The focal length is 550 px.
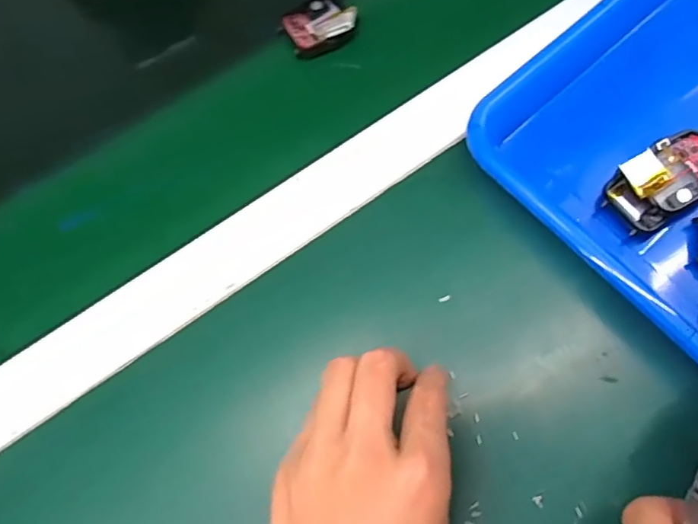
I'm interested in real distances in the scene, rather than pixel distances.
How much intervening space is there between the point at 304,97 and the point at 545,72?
0.217 metres

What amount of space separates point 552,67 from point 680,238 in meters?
0.123

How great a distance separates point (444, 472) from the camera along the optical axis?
20.5cm

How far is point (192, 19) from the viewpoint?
2.605 feet

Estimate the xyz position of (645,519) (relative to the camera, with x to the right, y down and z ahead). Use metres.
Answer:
(0.114, 0.098, 0.195)

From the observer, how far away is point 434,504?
7.72 inches

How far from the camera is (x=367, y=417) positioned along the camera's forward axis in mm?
216

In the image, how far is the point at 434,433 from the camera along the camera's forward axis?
0.216 m

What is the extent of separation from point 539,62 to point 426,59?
15.8 centimetres

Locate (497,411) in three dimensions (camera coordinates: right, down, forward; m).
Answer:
(0.077, 0.077, 0.273)

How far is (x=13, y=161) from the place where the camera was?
779mm

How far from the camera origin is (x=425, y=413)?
225mm

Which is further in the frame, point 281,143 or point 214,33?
point 214,33

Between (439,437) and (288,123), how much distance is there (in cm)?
32.2

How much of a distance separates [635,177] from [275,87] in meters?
0.291

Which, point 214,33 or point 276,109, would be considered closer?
point 276,109

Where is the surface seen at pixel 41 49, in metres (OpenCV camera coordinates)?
(-0.363, -0.259, 0.745)

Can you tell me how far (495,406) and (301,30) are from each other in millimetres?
267

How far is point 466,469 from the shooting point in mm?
267

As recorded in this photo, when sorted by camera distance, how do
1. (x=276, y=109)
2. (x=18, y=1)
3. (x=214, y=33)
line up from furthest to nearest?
(x=214, y=33)
(x=18, y=1)
(x=276, y=109)

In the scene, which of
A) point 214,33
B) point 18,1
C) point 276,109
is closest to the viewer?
point 276,109

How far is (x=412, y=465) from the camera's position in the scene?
0.200 metres

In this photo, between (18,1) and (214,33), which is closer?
(18,1)
